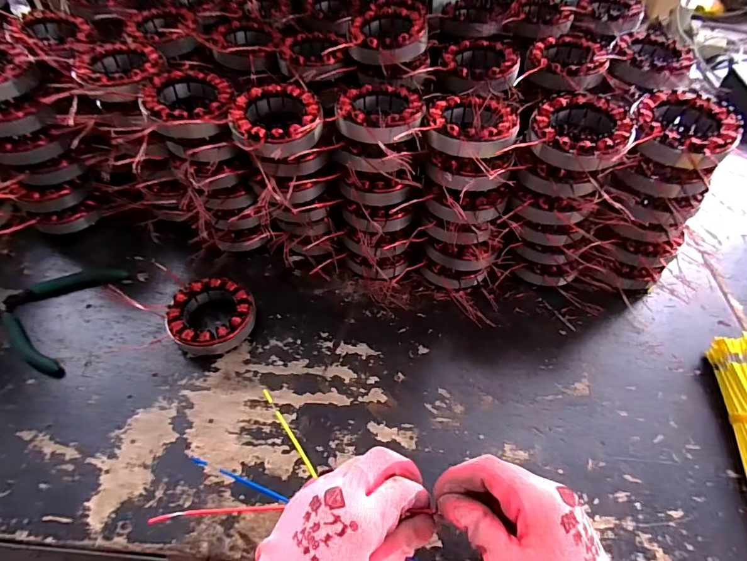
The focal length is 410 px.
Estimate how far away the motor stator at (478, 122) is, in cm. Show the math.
Opposite edges: (425, 124), (519, 124)
Actual size ≈ 9.2 cm
Size in pixels = 519 - 425 = 94 px
Distance = focal length · actual size / size in pixels = 410 · 9.2 / 94 = 40.1 cm
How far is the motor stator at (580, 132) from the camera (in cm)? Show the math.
Opposite edges: (527, 132), (634, 132)
Actual size ≈ 10.0 cm
Size in pixels = 634 - 527 = 107 px
Distance = focal length · actual size / size in pixels = 410 · 10.0 / 107 = 38.3 cm
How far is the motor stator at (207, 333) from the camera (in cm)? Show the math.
Opposite edges: (165, 317), (255, 317)
Actual size ≈ 9.8 cm
Size in pixels = 255 - 165 = 90 px
Distance = focal length · actual size / size in pixels = 410 · 9.8 / 90 = 44.6 cm
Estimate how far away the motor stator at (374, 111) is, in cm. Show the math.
Opposite edges: (335, 114), (423, 114)
Actual size ≈ 8.8 cm
Size in pixels = 423 - 335 = 88 px
Distance = focal length · actual size / size in pixels = 410 · 8.8 / 88 = 41.0 cm
